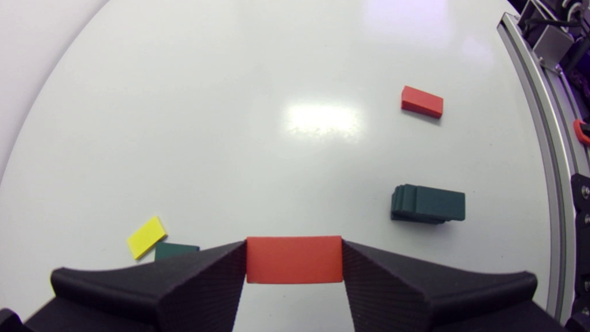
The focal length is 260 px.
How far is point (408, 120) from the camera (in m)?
0.226
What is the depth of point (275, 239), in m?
0.141
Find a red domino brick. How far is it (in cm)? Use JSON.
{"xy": [295, 259], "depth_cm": 13.9}
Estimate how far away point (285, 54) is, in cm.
27.1
